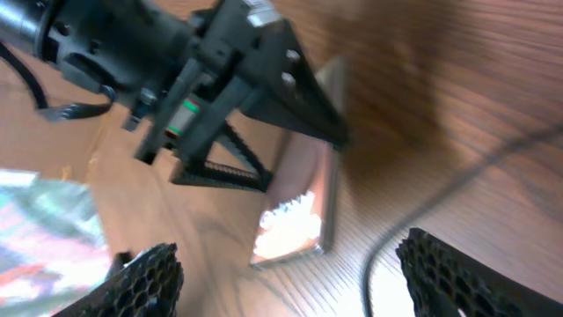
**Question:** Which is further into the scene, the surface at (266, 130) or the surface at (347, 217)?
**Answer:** The surface at (266, 130)

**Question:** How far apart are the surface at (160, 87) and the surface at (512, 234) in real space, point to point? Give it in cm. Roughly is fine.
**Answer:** 22 cm

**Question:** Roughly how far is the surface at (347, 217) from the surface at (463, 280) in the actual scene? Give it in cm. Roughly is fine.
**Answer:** 18 cm

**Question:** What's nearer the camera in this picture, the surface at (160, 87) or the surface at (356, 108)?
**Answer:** The surface at (160, 87)

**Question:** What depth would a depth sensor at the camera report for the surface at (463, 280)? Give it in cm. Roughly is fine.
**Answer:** 7 cm

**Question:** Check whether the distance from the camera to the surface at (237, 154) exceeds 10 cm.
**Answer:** Yes

